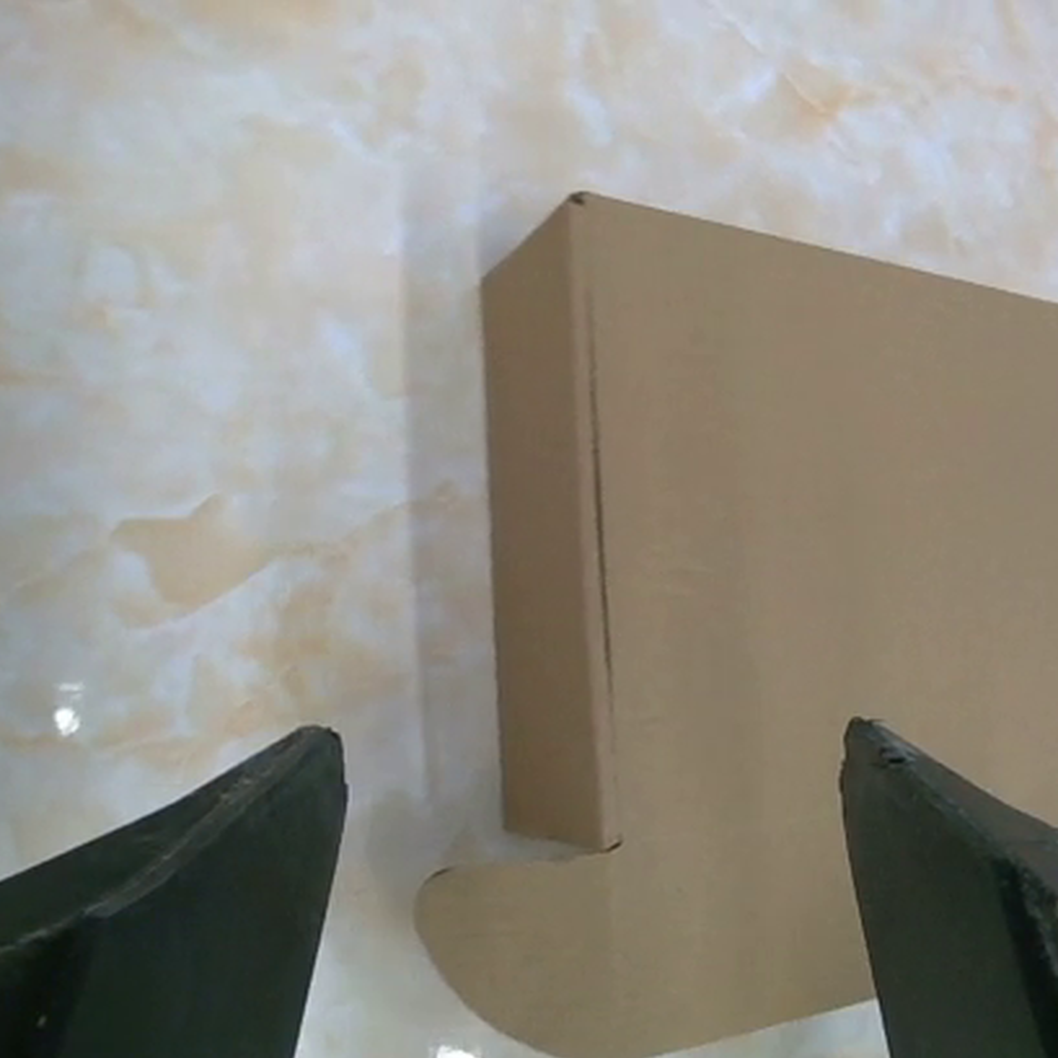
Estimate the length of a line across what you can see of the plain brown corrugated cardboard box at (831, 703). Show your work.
True size ≈ 24.1 cm
Opposite edges: (798, 1018), (879, 264)
Apparent size = √((879 − 798)² + (1018 − 264)²) = 758 px
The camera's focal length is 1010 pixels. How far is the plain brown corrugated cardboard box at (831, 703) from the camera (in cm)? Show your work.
Depth = focal length × true size ÷ apparent size = 1010 × 24.1 ÷ 758 = 32.1 cm
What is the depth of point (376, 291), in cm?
31.5
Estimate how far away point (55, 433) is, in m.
0.267
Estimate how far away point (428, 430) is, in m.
0.320
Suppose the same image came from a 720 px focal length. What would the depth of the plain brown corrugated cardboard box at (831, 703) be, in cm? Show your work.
Depth = focal length × true size ÷ apparent size = 720 × 24.1 ÷ 758 = 22.9 cm
